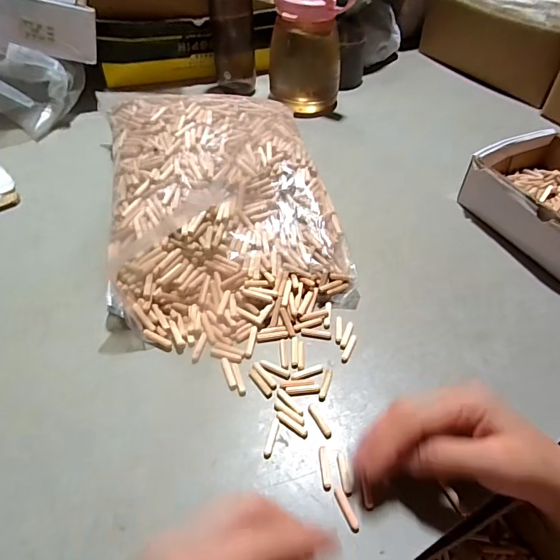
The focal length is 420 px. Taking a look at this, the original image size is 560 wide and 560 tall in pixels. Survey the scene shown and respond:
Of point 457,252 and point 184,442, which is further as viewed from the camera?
point 457,252

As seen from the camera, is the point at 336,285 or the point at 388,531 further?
the point at 336,285

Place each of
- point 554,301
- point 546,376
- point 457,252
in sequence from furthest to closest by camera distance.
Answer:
point 457,252 > point 554,301 > point 546,376

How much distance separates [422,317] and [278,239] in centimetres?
17.1

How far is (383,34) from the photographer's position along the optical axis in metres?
0.806

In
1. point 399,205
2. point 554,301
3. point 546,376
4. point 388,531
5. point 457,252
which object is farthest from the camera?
point 399,205

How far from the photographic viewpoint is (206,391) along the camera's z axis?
0.366m

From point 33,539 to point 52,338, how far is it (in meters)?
0.169

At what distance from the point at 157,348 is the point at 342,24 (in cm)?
75.9

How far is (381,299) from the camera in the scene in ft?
1.430

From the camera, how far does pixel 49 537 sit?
11.78 inches

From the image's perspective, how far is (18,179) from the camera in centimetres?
55.0

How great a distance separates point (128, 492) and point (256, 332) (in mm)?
159

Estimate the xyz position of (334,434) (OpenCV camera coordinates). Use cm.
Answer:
(4.5, 12.6, 33.4)

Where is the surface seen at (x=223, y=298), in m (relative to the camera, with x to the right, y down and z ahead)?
(-0.053, 0.018, 0.410)

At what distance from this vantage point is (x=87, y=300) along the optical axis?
0.434m

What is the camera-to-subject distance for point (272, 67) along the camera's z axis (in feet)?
2.218

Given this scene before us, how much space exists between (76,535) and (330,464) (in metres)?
0.181

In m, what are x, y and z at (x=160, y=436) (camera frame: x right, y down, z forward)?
(-0.094, 0.125, 0.344)

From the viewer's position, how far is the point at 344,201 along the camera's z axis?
54.5 cm

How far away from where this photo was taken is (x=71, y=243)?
1.588ft

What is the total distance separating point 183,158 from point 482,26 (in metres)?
0.696

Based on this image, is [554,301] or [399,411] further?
[554,301]
